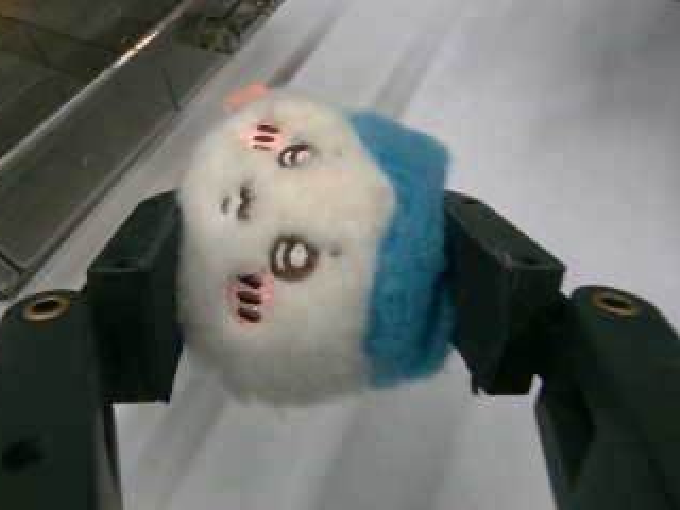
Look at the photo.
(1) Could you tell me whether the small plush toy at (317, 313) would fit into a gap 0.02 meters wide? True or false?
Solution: False
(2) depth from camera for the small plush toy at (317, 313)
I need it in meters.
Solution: The small plush toy at (317, 313) sits about 0.077 meters away.
